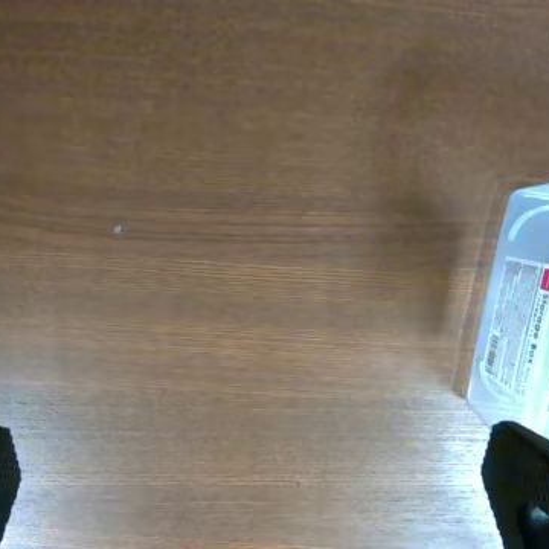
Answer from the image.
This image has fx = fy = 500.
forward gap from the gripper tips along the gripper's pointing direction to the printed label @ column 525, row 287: 192 millimeters
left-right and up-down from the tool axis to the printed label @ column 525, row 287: Right 162 millimeters / down 64 millimeters
